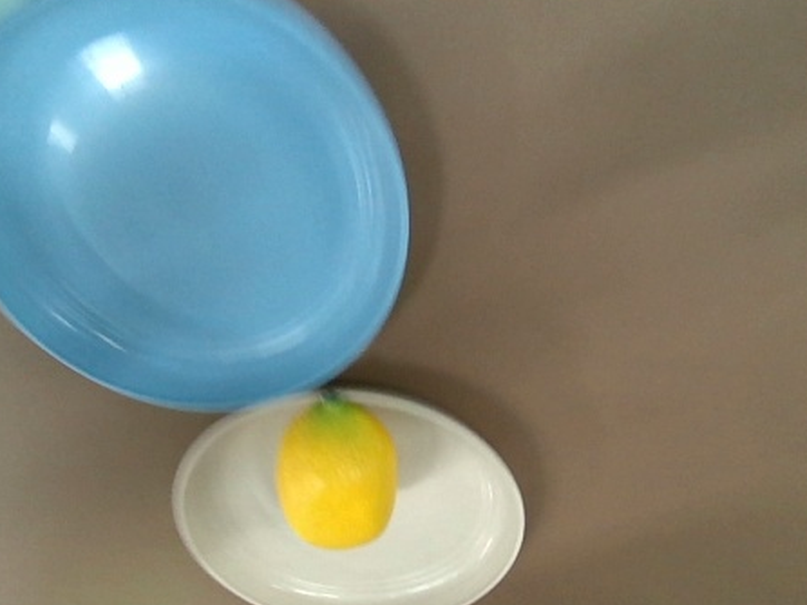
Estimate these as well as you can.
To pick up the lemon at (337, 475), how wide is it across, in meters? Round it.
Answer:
roughly 0.06 meters
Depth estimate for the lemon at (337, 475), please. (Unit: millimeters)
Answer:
Roughly 322 millimeters from the viewpoint.
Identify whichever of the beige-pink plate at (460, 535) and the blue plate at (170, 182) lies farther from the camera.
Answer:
The beige-pink plate, I'd say.
